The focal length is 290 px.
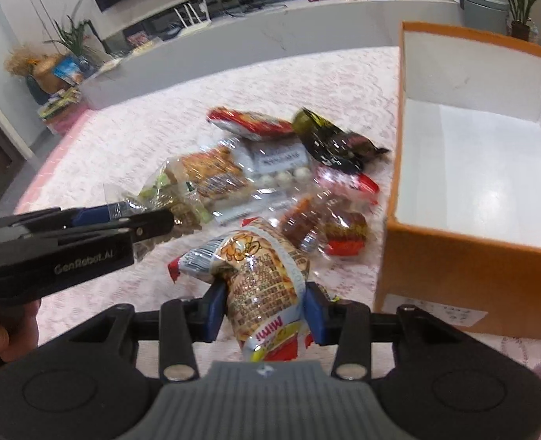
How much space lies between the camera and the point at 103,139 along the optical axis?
0.538 metres

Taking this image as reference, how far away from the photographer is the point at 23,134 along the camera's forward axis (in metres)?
1.828

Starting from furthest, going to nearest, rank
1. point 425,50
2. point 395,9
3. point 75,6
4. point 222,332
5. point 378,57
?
point 75,6, point 395,9, point 378,57, point 425,50, point 222,332

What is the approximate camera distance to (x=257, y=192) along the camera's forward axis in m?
0.303

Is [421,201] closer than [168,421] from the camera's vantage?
No

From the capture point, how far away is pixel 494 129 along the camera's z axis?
0.917ft

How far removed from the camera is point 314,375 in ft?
0.188

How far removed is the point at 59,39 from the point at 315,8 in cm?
181.6

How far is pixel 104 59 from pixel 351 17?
1667 mm

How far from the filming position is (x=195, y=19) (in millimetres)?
1401

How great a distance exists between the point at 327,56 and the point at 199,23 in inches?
52.36

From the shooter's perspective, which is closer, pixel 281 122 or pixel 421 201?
pixel 421 201

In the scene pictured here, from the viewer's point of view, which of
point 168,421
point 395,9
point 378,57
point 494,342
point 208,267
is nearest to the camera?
point 168,421

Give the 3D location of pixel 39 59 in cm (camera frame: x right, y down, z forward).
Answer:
(-183.0, -127.8, 151.0)

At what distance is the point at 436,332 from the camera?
7.3 centimetres

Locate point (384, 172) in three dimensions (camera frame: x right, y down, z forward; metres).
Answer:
(0.119, -0.050, 0.289)

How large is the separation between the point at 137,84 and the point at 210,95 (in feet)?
4.857

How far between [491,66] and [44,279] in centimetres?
45.7

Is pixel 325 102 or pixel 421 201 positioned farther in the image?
pixel 325 102

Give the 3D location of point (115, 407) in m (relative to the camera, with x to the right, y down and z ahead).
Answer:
(-0.030, 0.037, 0.043)

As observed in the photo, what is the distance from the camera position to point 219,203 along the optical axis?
29.7cm

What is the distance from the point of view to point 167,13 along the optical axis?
1.424 m

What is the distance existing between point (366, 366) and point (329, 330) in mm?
33
